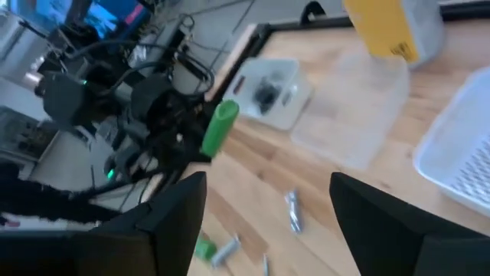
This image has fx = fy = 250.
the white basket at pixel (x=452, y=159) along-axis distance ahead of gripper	0.180 m
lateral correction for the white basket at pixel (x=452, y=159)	right
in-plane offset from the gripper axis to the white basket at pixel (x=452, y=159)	right by 0.246 m, down by 0.074 m
